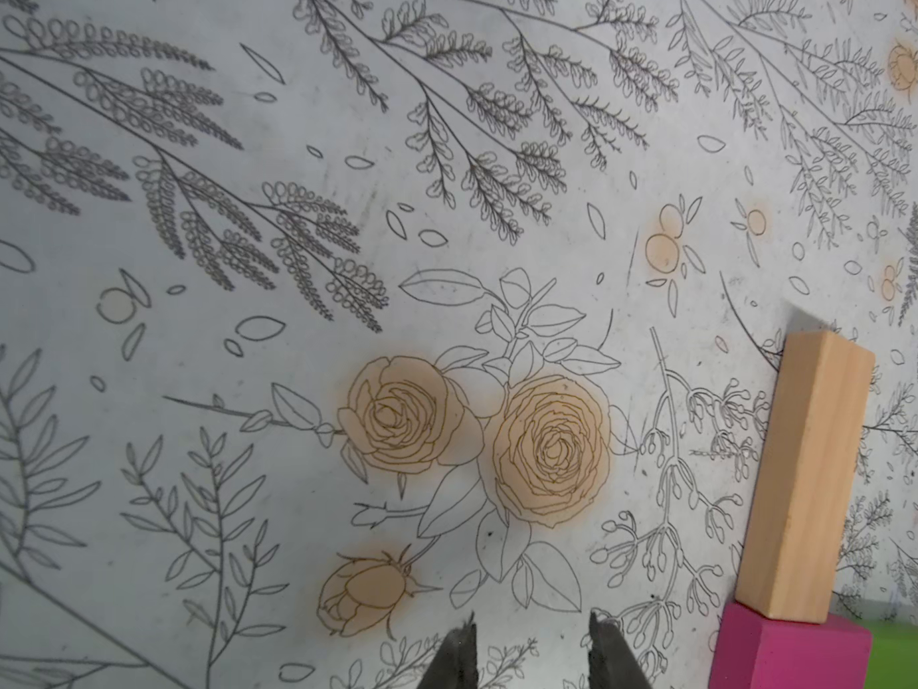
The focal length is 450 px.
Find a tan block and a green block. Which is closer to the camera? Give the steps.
Tan block: pixel (826, 367), depth ≈ 14.4 cm
Green block: pixel (910, 660), depth ≈ 17.3 cm
Comparison: 14.4 < 17.3
Answer: tan block
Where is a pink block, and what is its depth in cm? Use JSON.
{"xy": [790, 668], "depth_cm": 14.2}
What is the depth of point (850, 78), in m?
0.166
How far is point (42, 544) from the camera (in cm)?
8.0
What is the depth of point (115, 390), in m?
0.083
